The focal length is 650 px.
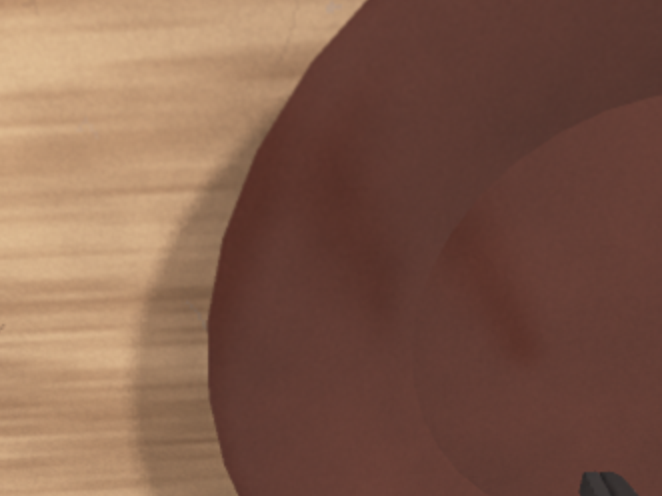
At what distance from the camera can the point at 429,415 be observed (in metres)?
0.116

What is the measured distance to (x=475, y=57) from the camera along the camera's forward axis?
0.086 metres

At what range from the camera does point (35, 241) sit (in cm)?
10.8

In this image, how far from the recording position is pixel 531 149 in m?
0.099

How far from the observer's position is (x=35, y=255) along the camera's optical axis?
0.356ft

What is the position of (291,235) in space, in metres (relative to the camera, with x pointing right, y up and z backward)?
(-0.006, 0.002, -0.092)

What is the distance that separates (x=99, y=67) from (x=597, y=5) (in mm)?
70

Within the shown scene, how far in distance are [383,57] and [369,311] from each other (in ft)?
0.130

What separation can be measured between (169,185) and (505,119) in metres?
0.053

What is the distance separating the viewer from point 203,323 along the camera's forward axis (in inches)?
4.46

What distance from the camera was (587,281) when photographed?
0.352 feet

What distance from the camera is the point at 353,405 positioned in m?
0.108

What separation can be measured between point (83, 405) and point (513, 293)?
81mm

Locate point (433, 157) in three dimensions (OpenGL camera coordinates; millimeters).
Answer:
(15, 13, -94)
